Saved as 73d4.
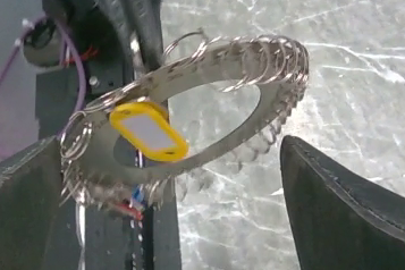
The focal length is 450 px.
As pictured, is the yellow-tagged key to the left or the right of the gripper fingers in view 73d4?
left
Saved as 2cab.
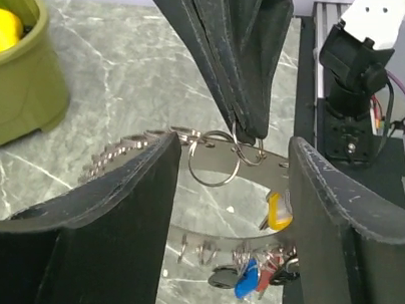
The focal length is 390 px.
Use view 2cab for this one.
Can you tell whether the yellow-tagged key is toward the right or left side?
right
